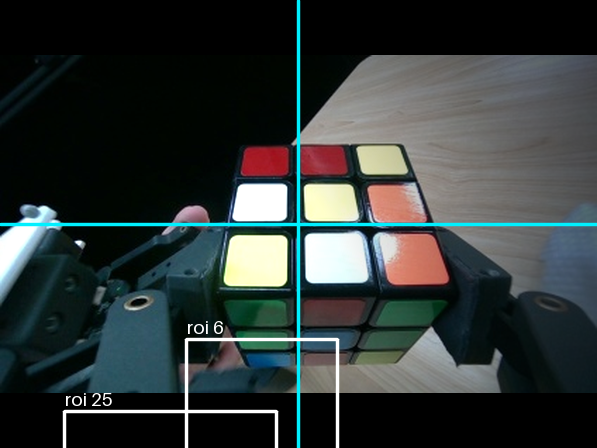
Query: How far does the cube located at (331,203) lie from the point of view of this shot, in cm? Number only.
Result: 8.8
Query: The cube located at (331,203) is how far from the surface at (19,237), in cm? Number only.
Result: 13.0
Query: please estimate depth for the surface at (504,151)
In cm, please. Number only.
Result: 24.3
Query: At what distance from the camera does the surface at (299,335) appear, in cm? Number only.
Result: 8.9
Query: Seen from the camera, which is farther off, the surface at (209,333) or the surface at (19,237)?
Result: surface at (19,237)
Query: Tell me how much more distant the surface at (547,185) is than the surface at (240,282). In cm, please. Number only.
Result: 13.0
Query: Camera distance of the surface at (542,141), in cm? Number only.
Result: 22.7
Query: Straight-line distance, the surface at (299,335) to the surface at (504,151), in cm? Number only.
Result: 24.3
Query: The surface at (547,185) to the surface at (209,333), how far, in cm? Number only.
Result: 23.5
